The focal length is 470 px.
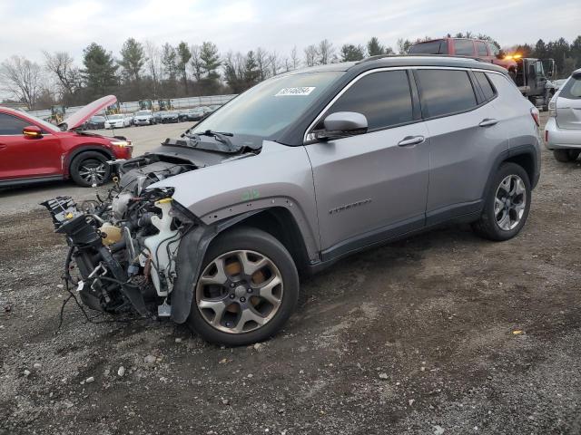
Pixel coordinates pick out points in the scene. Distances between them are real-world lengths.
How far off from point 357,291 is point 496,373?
1.36 m

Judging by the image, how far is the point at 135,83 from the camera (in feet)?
243

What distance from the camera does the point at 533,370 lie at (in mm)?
2736

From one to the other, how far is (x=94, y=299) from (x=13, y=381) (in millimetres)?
668

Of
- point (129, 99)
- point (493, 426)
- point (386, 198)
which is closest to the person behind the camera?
point (493, 426)

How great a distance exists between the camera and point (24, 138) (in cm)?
850

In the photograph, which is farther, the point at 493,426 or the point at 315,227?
the point at 315,227

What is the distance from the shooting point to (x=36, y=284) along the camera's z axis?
4.43 meters

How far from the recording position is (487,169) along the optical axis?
4.34 metres

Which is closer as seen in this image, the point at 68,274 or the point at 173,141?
the point at 68,274

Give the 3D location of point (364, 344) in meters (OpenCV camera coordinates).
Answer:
(0.49, 0.84, 3.10)

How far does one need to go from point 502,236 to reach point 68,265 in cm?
399

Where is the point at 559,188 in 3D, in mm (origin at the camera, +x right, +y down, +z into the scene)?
(3930, -418, 6855)

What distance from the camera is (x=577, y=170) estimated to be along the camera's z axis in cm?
791

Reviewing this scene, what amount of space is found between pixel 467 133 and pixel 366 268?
1.50 m

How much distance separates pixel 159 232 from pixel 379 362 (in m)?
1.58

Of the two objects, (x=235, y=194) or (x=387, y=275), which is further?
(x=387, y=275)

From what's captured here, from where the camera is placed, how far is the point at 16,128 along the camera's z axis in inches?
336

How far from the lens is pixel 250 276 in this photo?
9.93ft

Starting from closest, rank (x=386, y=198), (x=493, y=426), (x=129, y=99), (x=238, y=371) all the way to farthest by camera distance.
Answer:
(x=493, y=426) → (x=238, y=371) → (x=386, y=198) → (x=129, y=99)

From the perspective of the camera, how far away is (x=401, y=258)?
14.8 feet

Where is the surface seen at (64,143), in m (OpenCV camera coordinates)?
(-4.25, -1.39, 8.85)

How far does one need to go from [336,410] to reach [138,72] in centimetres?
8344
